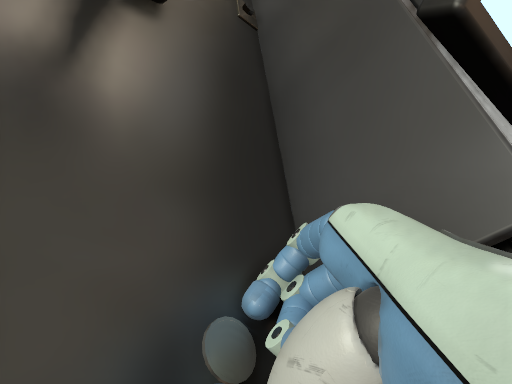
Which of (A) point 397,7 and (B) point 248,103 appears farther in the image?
(B) point 248,103

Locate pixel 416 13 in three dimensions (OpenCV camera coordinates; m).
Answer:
(0.109, -0.121, 0.246)

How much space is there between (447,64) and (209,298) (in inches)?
5.90

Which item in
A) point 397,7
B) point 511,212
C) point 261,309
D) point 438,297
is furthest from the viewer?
point 397,7

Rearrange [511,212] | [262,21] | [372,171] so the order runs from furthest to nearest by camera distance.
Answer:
[262,21] → [372,171] → [511,212]

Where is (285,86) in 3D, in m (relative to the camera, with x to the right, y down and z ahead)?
(0.022, -0.080, 0.273)

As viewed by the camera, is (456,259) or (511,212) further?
(511,212)

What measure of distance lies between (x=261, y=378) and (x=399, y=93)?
0.485 feet

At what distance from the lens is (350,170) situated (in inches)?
7.55

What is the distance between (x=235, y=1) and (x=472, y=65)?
22.3cm

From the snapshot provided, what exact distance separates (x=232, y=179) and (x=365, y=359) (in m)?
0.139

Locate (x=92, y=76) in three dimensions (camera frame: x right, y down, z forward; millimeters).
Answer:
(-77, -54, 170)

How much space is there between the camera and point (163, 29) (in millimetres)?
236

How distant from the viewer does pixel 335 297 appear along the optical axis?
3.10 inches

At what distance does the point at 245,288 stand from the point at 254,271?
12mm

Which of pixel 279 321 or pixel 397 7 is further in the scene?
pixel 397 7

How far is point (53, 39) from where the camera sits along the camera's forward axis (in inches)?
6.54

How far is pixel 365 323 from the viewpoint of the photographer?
7.2 cm

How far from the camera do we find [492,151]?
0.138 metres

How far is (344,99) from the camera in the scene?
8.48 inches

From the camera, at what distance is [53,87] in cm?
15.1

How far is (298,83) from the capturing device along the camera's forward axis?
261mm

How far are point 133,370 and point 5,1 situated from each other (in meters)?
0.164
